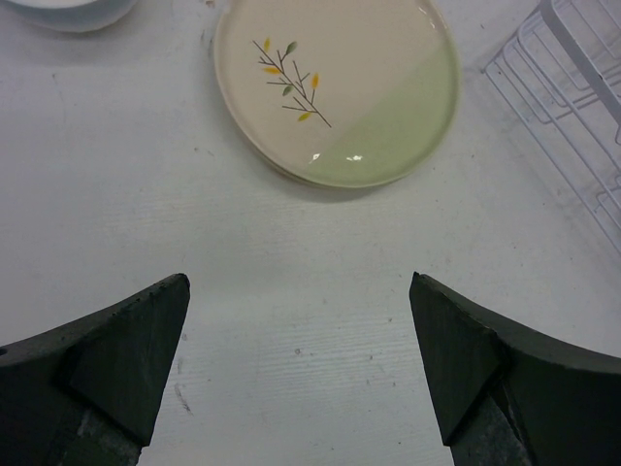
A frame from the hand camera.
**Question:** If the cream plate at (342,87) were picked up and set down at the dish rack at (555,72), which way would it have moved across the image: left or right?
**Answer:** Right

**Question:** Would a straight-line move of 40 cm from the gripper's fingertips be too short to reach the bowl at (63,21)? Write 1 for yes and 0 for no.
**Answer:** 0

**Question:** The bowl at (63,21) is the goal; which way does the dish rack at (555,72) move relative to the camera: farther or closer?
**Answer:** Closer

